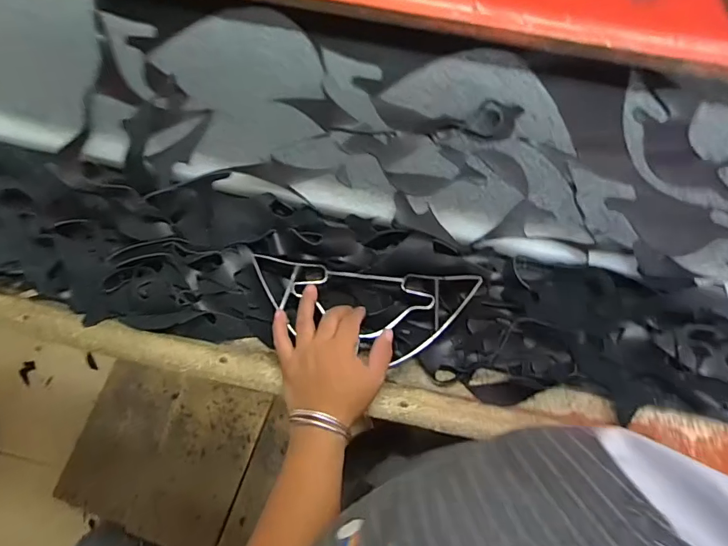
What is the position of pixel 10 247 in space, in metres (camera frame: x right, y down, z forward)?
(-0.416, -0.030, 0.531)

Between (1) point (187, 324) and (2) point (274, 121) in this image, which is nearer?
(1) point (187, 324)

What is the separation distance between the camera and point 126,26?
617 millimetres

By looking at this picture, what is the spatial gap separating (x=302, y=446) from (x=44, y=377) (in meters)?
1.43

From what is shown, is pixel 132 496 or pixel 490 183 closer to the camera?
pixel 490 183

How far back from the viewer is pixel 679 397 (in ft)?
1.64

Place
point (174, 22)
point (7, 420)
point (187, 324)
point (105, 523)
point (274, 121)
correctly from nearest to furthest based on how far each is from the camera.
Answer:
point (187, 324), point (274, 121), point (174, 22), point (105, 523), point (7, 420)

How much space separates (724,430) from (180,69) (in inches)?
31.26

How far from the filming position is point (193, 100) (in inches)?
23.30

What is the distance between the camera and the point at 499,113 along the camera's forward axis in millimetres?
558

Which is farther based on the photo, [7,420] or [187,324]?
[7,420]

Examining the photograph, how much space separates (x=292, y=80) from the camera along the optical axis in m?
0.59

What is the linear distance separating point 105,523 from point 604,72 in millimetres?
1537

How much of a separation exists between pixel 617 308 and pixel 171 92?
62.5cm

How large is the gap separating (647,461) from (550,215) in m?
0.36

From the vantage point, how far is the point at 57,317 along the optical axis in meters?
0.50

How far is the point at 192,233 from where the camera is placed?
1.826 feet

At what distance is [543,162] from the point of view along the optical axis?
571 mm

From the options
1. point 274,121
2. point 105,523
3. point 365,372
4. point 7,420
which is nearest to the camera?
point 365,372

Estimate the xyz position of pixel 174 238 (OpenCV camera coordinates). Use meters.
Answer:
(-0.231, -0.041, 0.548)

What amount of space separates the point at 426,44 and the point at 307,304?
0.40 m

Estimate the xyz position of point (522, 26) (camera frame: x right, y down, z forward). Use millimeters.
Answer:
(187, -292, 534)

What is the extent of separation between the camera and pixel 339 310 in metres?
0.50
